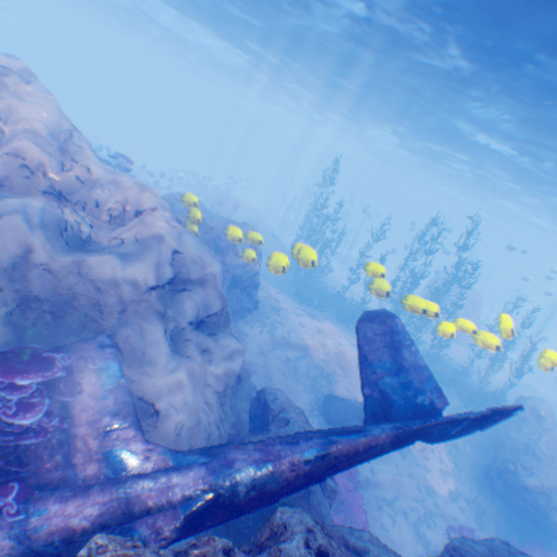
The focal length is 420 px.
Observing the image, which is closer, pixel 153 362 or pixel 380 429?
pixel 380 429

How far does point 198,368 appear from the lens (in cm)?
829

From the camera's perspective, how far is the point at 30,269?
7.49 m

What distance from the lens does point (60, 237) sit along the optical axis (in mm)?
7936

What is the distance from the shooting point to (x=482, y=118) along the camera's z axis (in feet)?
71.5

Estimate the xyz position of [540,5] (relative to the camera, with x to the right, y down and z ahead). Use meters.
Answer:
(6.88, -7.13, 11.27)

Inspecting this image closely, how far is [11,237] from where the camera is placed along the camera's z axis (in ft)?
24.1

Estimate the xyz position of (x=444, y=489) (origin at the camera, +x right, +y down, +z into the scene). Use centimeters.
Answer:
(602, 766, 1486)

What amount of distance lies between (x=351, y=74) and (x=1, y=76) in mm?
19023

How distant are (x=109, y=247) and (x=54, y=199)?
307cm

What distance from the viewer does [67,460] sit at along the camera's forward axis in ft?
18.5

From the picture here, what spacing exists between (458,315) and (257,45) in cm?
2433

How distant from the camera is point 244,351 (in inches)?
485

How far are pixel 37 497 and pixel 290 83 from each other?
119 feet

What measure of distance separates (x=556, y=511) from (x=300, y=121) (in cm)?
5109

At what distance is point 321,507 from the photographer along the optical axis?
7200 mm

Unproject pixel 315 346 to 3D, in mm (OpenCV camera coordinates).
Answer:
(1468, 2768, 16713)

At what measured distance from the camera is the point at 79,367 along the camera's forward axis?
6.43m

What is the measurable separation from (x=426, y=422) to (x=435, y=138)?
28286mm

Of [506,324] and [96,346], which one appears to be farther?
[506,324]

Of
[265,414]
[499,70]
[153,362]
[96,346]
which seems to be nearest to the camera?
[96,346]

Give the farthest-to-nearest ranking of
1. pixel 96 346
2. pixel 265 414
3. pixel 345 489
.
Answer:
1. pixel 345 489
2. pixel 265 414
3. pixel 96 346

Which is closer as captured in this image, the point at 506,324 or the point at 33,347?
the point at 33,347
